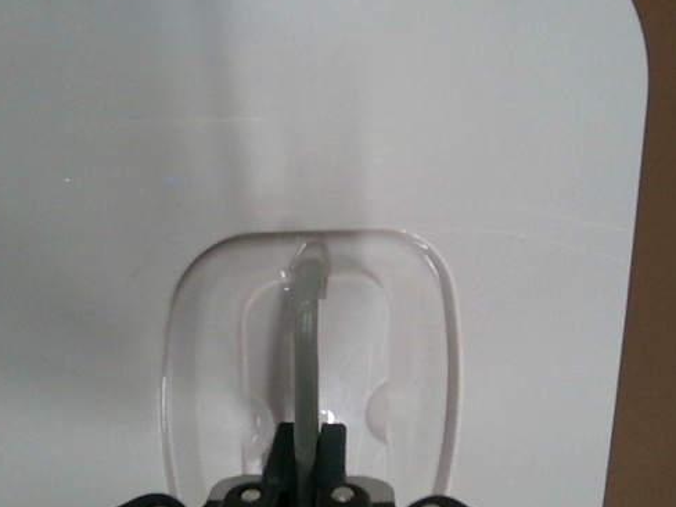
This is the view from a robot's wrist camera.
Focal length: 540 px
camera to the spot at (214,503) longer than camera to the spot at (250,413)?
1: Yes 2: No
Answer: 2
Find the distance between the spot at (342,352) and the camera.
1: 0.170 m 2: 0.347 m 3: 0.708 m
Answer: 1
Please tell me the depth of the spot at (4,497) as seen from the camera.
1: 0.158 m 2: 0.057 m 3: 0.095 m
Answer: 1
Tell me the distance from the viewpoint to the spot at (347,406).
1: 0.174 m 2: 0.365 m 3: 0.083 m
Answer: 1
How much distance separates the camera from the spot at (478,287)?
1: 0.178 m 2: 0.853 m 3: 0.389 m 4: 1.868 m
Answer: 1
The spot at (214,376): less than 0.3 m from camera?
1: Yes 2: No
Answer: 1
